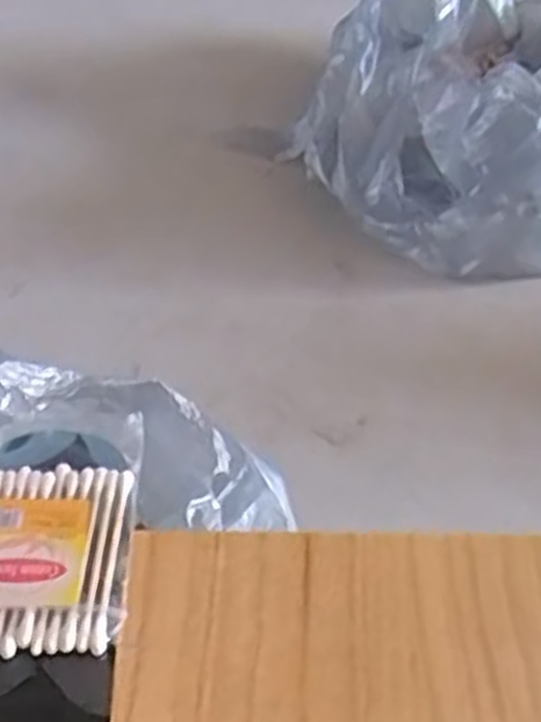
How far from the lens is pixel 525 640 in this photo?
280 mm

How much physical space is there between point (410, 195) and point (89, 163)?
1.968 ft

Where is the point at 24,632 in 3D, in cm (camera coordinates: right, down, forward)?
(-7.5, 8.2, 26.9)

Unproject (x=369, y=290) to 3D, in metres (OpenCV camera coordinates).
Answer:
(0.129, -0.089, 1.204)

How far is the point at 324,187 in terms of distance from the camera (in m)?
1.367

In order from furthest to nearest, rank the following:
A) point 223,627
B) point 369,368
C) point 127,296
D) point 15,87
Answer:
point 15,87, point 127,296, point 369,368, point 223,627

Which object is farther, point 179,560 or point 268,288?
point 268,288

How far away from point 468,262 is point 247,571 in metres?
1.002

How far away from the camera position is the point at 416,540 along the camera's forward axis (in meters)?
0.312

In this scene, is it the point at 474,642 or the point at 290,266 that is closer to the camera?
the point at 474,642

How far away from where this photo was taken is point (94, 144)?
65.54 inches

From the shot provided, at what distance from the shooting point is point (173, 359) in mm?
1109

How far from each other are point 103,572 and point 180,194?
125.4cm

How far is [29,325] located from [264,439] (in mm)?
346

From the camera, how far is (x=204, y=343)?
1.144 m

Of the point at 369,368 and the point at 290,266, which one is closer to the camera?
the point at 369,368

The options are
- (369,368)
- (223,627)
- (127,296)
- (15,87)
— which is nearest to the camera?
(223,627)

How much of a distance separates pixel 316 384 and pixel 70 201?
622 millimetres

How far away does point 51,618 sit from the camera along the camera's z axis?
0.273 metres

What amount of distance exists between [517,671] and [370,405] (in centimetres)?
77.8

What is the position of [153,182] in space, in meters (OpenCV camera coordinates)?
(-0.193, -0.290, 1.535)

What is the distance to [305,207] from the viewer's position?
4.632 feet

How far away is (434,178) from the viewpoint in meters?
1.287
